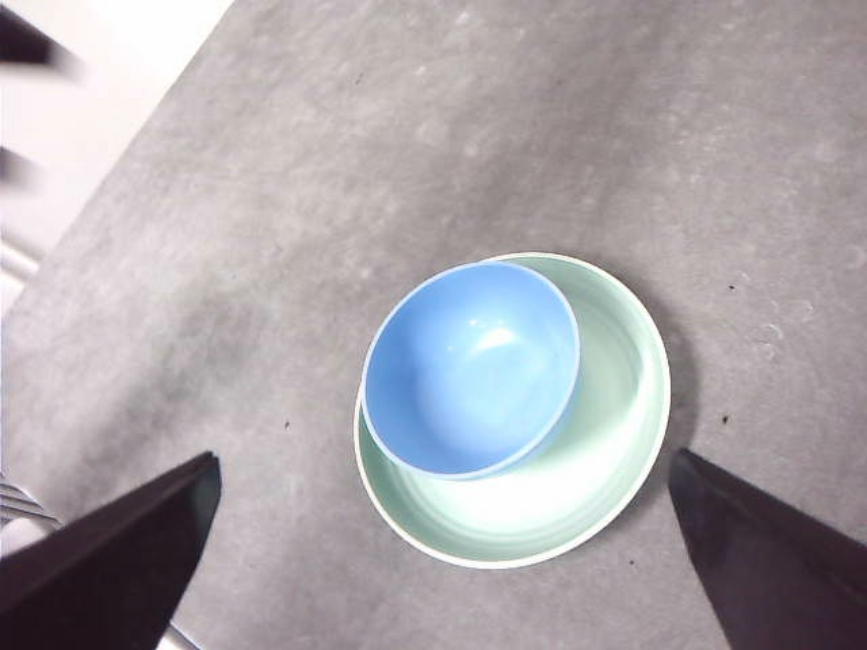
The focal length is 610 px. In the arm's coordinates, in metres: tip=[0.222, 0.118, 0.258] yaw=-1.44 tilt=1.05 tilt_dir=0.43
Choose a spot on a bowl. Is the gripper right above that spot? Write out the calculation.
Bowl: pixel (468, 369)
Where the gripper would land: (668, 634)
Error right in the image ≈ -0.094 m
Error up in the image ≈ 0.162 m
Image right, in the arm's axes = (cos(yaw), sin(yaw)) = (cos(-1.44), sin(-1.44)) = (0.130, -0.991)
Image up, in the arm's axes = (-sin(yaw), cos(yaw)) = (0.991, 0.130)
Move = error right * image right + error up * image up = -0.094 * (0.130, -0.991) + 0.162 * (0.991, 0.130) = (0.148, 0.114) m
New position = tip + move = (0.222, 0.118) + (0.148, 0.114) = (0.370, 0.232) m
Length of the move = sqrt(0.148^2 + 0.114^2) = 0.187 m
Lined up (within 0.02 m)? 0.187 >= 0.02, so no
